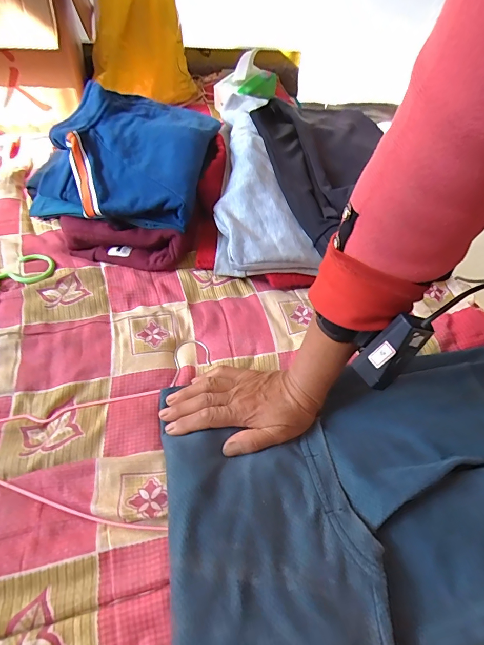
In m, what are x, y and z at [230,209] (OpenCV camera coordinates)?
(-0.017, -0.165, 0.532)

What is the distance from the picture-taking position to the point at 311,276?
0.522 metres

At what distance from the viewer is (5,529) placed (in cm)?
31.3

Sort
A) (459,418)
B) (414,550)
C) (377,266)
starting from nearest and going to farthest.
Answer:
(377,266), (414,550), (459,418)

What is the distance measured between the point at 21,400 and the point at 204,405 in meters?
0.199

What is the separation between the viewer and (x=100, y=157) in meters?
0.530

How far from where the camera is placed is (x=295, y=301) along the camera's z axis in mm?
520

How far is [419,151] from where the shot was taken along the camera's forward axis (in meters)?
0.220

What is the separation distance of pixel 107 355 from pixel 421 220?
35.5 cm

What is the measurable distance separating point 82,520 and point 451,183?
0.392 m

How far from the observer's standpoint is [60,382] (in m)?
0.408

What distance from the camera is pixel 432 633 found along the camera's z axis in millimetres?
276

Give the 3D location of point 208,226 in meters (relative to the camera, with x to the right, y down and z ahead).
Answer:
(-0.056, -0.158, 0.603)

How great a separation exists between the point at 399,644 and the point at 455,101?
364 mm

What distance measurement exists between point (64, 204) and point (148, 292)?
0.180 m

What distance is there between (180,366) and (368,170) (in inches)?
11.74

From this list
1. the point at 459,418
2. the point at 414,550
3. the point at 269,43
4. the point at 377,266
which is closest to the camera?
the point at 377,266

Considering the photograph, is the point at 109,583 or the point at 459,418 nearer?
the point at 109,583

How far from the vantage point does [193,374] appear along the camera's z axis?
1.460ft

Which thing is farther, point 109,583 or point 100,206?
point 100,206

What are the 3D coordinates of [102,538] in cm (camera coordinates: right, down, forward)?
(-12.0, 18.5, 31.3)

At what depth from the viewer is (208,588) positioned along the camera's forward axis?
278mm

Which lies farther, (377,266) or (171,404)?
(171,404)
